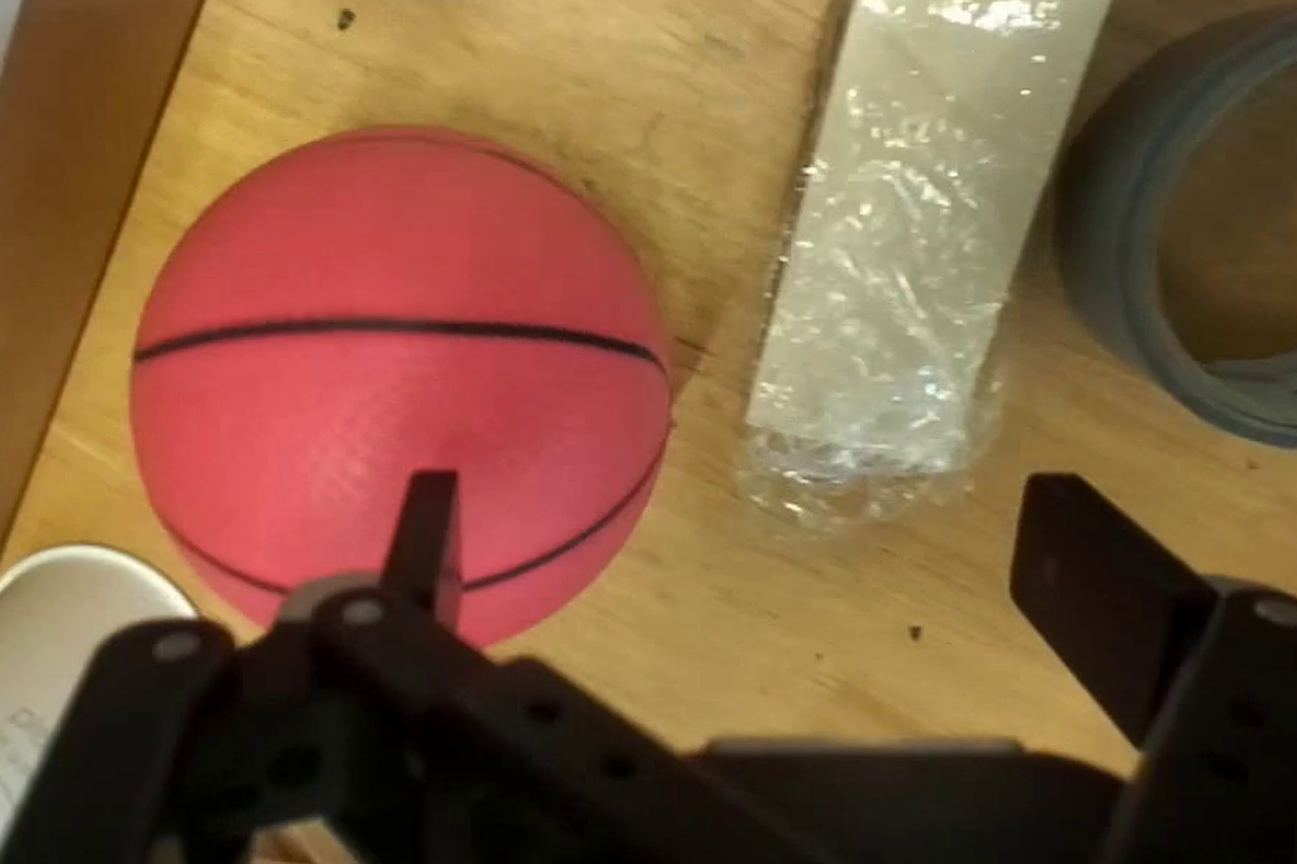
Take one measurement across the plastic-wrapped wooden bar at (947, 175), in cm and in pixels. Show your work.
Physical size ~ 5.7 cm
Edges: (810, 134), (1040, 203)
Size in the image = sqrt((1040 - 810)**2 + (203 - 134)**2) = 240 px
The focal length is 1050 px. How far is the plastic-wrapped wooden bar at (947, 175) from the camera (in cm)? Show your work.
Distance from the camera = focal length * physical size / size in the image = 1050 * 5.7 / 240 = 24.9 cm
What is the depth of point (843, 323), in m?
0.273
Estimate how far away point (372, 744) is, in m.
0.115
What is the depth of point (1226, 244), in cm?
25.5
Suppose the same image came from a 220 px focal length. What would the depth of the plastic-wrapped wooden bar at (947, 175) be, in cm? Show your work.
Distance from the camera = focal length * physical size / size in the image = 220 * 5.7 / 240 = 5.2 cm
